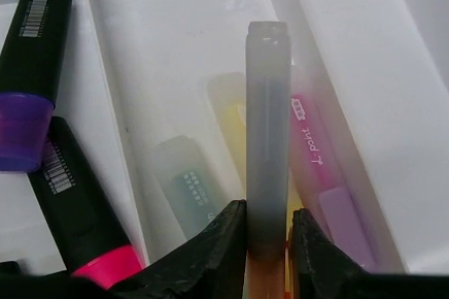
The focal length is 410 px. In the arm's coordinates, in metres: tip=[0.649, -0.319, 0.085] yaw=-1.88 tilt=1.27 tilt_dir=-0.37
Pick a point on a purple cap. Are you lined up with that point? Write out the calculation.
Purple cap: at (13, 126)
Going straight down, the gripper lands at: (268, 216)
Offset right in the image ≈ -0.106 m
Offset up in the image ≈ 0.040 m
Image right, in the arm's axes = (cos(yaw), sin(yaw)) = (cos(-1.88), sin(-1.88)) = (-0.304, -0.953)
Image up, in the arm's axes = (-sin(yaw), cos(yaw)) = (0.953, -0.304)
Move = offset right × image right + offset up × image up = -0.106 × (-0.304, -0.953) + 0.040 × (0.953, -0.304) = (0.070, 0.089) m
Target = tip + move = (0.649, -0.319) + (0.070, 0.089) = (0.719, -0.230) m
Distance to move = √(0.070² + 0.089²) = 0.113 m
Lined up (within 0.02 m)? 0.113 ≥ 0.02, so no
